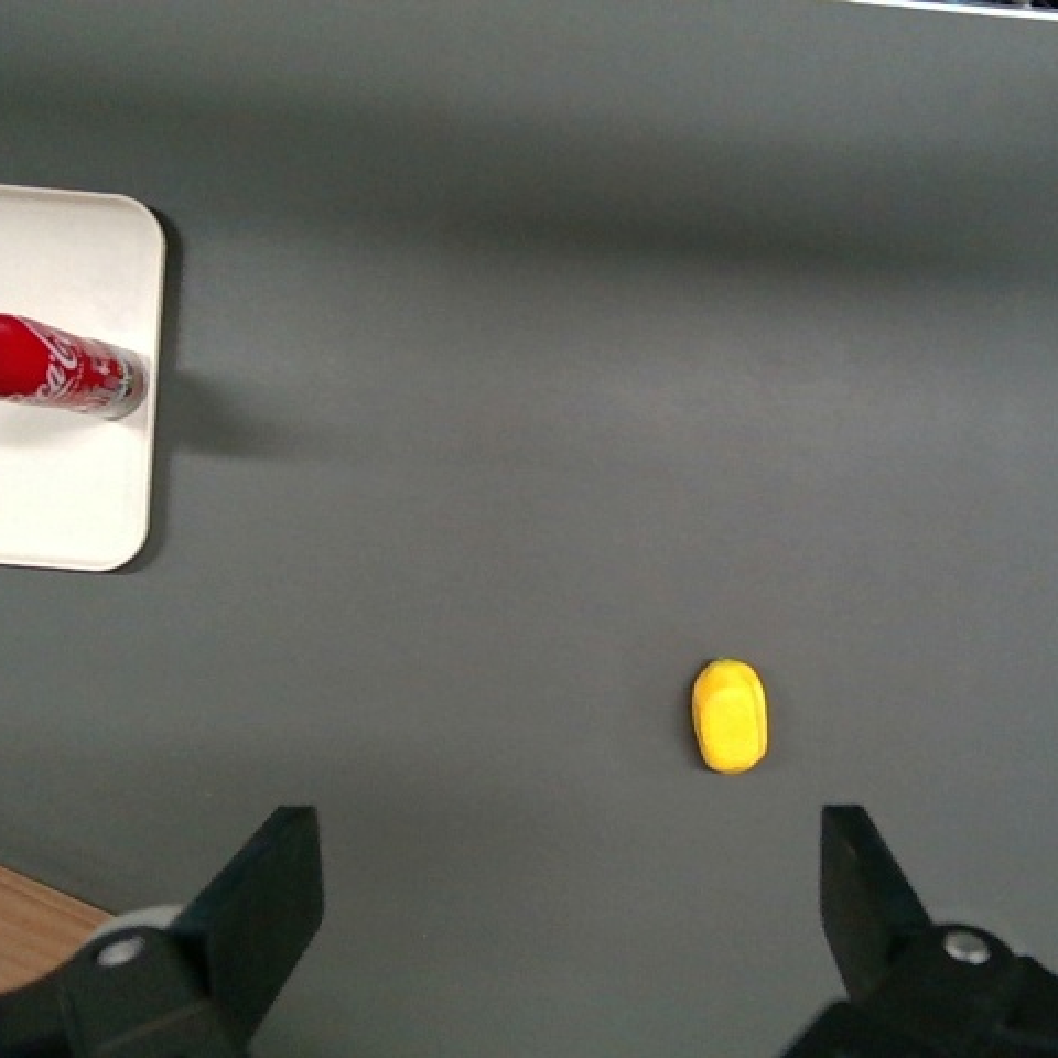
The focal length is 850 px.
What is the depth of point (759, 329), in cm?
61.9
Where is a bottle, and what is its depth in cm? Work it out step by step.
Pixel: (36, 369)
Endpoints: (11, 402), (28, 317)
Size in pixels = sqrt((28 - 11)^2 + (402 - 317)^2) = 87 px
Actual size: about 5.0 cm
Depth = focal length * actual size / size in pixels = 850 * 5.0 / 87 = 48.9 cm
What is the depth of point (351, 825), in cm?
62.1
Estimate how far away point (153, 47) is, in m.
0.60
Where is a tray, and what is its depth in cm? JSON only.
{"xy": [31, 494], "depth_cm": 60.7}
